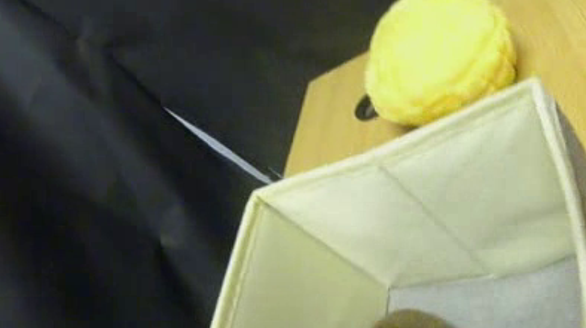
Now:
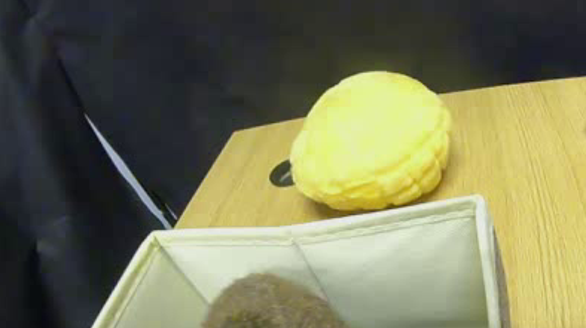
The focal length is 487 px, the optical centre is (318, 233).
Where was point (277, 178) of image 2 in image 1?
[362, 113]
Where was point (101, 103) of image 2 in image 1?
[177, 94]
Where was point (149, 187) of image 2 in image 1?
[247, 156]
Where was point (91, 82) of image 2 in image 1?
[159, 78]
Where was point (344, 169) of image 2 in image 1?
[418, 87]
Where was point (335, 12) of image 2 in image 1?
out of view
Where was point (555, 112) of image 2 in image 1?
out of view
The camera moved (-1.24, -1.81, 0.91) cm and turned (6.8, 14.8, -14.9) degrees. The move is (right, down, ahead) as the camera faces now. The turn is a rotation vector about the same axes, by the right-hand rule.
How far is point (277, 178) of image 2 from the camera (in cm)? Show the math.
In image 1: (362, 113)
Lens distortion: too large to triangulate
Estimated depth ≈ 59.8 cm
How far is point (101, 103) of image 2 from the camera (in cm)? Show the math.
In image 1: (177, 94)
Lens distortion: too large to triangulate
Estimated depth ≈ 89.2 cm
